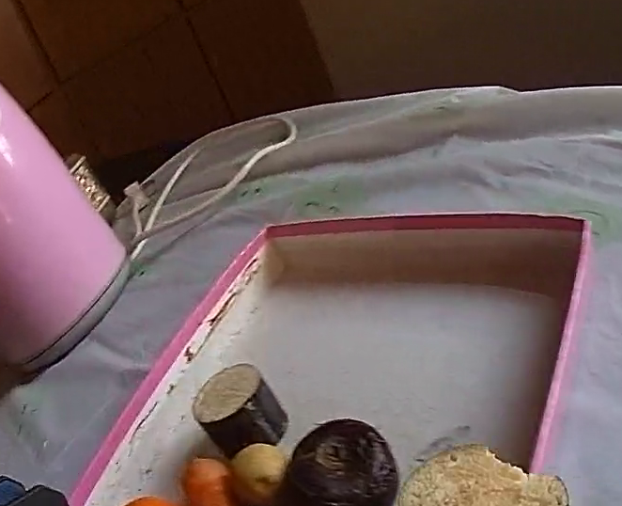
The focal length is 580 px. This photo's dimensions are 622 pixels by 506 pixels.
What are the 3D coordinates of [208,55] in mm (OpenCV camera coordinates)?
(-301, -535, 1499)

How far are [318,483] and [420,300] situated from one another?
12.0 centimetres

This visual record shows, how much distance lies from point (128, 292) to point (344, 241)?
226 mm

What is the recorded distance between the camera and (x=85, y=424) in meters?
0.333

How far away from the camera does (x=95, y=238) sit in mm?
457

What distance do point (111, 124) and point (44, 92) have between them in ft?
0.638

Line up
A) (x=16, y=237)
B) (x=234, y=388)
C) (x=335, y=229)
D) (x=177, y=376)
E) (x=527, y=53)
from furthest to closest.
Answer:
(x=527, y=53) → (x=16, y=237) → (x=335, y=229) → (x=177, y=376) → (x=234, y=388)

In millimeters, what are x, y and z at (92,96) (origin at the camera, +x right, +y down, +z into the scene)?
(-530, -383, 1271)

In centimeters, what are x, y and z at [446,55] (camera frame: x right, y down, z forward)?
(32.7, -54.0, 146.3)

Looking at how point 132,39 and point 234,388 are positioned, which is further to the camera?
point 132,39

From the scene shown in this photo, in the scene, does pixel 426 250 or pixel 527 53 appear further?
pixel 527 53

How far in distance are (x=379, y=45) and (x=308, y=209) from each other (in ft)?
4.377

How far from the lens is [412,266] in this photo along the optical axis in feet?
0.972

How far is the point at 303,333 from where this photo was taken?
0.297 meters

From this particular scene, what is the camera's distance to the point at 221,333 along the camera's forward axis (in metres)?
0.313

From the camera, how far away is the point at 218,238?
445 millimetres

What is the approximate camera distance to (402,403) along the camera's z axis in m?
0.231

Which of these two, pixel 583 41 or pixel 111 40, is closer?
pixel 583 41

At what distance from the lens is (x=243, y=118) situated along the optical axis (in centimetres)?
161.5

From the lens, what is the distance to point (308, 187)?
43.6cm

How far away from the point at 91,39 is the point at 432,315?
50.04 inches

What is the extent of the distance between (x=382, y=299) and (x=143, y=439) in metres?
0.139

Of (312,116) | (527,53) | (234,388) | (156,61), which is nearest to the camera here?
(234,388)
